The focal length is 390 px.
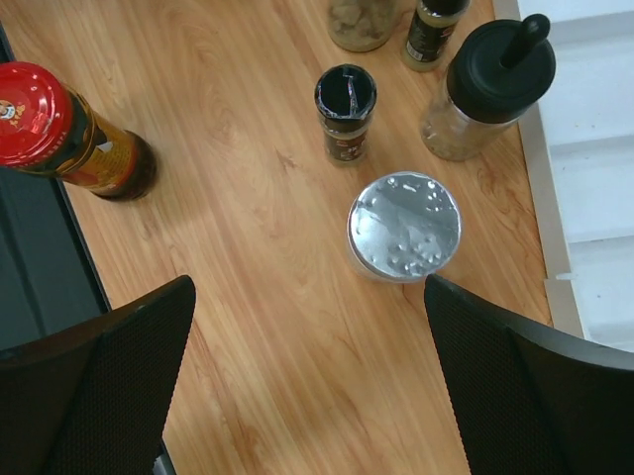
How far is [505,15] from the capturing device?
33.6 centimetres

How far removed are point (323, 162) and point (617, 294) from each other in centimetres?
27.7

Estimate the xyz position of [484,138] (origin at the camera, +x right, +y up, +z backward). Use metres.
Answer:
(0.133, 0.075, -0.294)

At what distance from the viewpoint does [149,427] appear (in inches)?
4.31

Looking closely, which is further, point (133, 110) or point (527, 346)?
point (133, 110)

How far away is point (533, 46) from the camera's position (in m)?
0.215

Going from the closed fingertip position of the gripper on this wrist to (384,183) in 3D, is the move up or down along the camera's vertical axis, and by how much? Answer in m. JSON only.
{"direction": "up", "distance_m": 0.047}

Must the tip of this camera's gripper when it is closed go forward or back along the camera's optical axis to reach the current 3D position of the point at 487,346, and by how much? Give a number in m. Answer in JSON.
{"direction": "back", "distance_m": 0.050}

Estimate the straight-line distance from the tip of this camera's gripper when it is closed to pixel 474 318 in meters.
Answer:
0.063

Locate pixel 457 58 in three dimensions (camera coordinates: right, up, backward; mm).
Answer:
(95, 116, -250)

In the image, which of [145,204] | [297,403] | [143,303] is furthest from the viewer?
[145,204]

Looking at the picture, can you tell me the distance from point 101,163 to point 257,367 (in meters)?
0.208

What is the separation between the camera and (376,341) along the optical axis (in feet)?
1.096

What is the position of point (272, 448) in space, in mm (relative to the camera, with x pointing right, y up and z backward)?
(-34, -184, -329)

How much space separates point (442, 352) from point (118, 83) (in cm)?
38.8

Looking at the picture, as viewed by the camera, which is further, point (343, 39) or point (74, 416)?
point (343, 39)

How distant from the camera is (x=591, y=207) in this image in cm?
33.1

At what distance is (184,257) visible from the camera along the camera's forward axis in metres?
0.352

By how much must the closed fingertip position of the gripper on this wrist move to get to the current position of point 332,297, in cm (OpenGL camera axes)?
(1.8, -3.4, -19.1)

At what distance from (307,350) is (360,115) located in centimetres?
20.3

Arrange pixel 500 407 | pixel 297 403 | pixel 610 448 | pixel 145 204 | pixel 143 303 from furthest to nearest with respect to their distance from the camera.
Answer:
pixel 145 204 → pixel 297 403 → pixel 143 303 → pixel 500 407 → pixel 610 448

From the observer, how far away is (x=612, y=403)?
58 mm

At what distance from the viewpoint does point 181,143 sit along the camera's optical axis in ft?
1.194

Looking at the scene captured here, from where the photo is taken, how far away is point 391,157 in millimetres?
351

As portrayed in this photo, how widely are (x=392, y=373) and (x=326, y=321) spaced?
72 millimetres

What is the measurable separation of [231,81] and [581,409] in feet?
1.223

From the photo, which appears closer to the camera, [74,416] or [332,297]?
[74,416]
